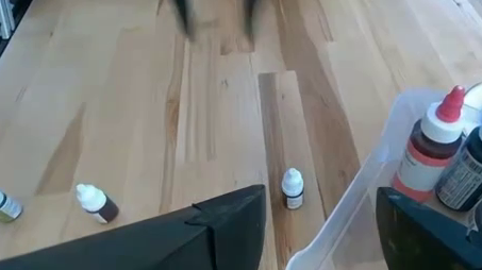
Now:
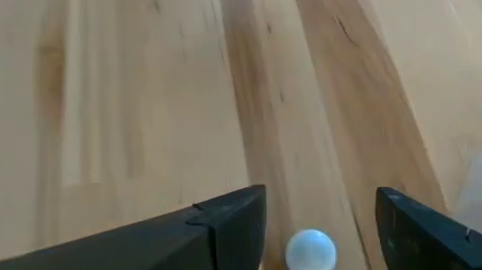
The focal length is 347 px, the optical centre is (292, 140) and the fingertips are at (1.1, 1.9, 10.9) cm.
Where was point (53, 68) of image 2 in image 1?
[173, 110]
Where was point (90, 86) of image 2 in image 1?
[191, 119]
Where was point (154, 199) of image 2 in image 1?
[220, 172]
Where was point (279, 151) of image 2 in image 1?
[282, 152]
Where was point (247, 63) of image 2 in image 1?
[270, 113]
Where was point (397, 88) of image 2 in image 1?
[345, 126]
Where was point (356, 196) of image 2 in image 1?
[320, 173]
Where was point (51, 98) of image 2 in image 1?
[171, 125]
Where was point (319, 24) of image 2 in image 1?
[309, 96]
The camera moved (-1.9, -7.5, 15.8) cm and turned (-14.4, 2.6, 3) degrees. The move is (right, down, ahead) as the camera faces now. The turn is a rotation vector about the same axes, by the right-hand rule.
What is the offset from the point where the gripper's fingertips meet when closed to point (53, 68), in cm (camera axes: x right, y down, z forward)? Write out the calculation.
Match in image 1: (173, 110)
Lens distortion: small
Corrected for the turn = (173, 110) rotated by (14.4, -2.6, -3) degrees = (144, 24)
Shift in x = 144 − 53 = 91 px
Pixels from centre = 144 − 292 = -148 px
Depth = (focal length × move right − pixels from centre × move ahead) / shift = (347 × (-1.9) − (-148) × 15.8) / 91 = (-659.3 − (-2338.4)) / 91 = 1679.1 / 91 = 18.5 cm
Right of the camera ≈ -12.9 cm
Down from the camera ≈ -3.9 cm
Offset = (right, down, depth) − fingertips = (-12.9, -3.9, 18.5) − (1.1, 1.9, 10.9) = (-14.0, -5.8, 7.6) cm
Would closing now pinch that exact spot? no
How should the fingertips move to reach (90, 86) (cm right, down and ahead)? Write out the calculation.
Match in image 1: (191, 119)
Lens distortion: small
Corrected for the turn = (191, 119) rotated by (14.4, -2.6, -3) degrees = (165, 33)
Shift in x = 165 − 90 = 75 px
Pixels from centre = 165 − 292 = -127 px
Depth = (focal length × move right − pixels from centre × move ahead) / shift = (347 × (-1.9) − (-127) × 15.8) / 75 = (-659.3 − (-2006.6)) / 75 = 1347.3 / 75 = 18.0 cm
Right of the camera = (x − centre x) × depth / focal length = (90 − 292) × 18.0 / 347 = -10.5 cm
Down from the camera = (y − centre y) × depth / focal length = (86 − 140) × 18.0 / 347 = -2.8 cm
Offset = (right, down, depth) − fingertips = (-10.5, -2.8, 18.0) − (1.1, 1.9, 10.9) = (-11.6, -4.7, 7.1) cm
Would closing now pinch that exact spot? no
